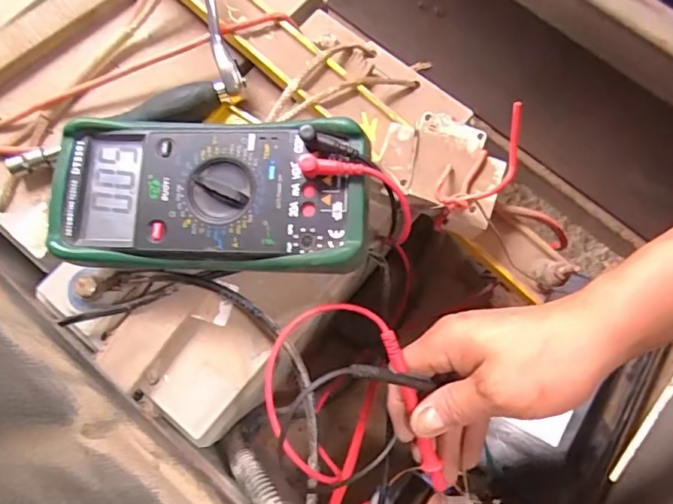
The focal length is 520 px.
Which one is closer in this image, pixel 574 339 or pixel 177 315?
pixel 574 339

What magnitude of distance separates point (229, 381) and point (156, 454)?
146 millimetres

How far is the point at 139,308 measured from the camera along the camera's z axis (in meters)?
0.350

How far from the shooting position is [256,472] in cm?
35.1

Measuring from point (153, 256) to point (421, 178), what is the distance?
0.178 meters

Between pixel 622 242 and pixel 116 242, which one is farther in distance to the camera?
pixel 622 242

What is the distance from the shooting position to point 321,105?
38.1 cm

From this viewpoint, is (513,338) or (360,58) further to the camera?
(360,58)

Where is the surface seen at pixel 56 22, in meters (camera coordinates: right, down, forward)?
(-0.225, -0.184, 0.411)

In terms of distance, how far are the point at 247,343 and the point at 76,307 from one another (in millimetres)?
125

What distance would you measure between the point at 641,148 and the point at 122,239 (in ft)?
1.887

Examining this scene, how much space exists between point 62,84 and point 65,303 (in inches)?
7.41

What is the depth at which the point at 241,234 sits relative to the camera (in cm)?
31.3

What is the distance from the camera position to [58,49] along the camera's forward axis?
0.418 metres

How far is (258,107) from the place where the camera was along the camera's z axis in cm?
40.4

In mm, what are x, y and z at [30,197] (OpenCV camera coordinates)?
(-229, -41, 387)

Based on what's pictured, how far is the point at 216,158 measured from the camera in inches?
12.71

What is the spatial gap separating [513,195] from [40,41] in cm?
73.7

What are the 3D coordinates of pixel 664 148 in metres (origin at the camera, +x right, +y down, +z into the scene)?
(0.381, -0.121, 0.598)

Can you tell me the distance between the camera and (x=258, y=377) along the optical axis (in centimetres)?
35.9

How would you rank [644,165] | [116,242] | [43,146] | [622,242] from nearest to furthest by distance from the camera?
1. [116,242]
2. [43,146]
3. [622,242]
4. [644,165]

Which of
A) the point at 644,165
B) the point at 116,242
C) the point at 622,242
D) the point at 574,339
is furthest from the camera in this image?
the point at 644,165

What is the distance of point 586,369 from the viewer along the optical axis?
28.2 centimetres
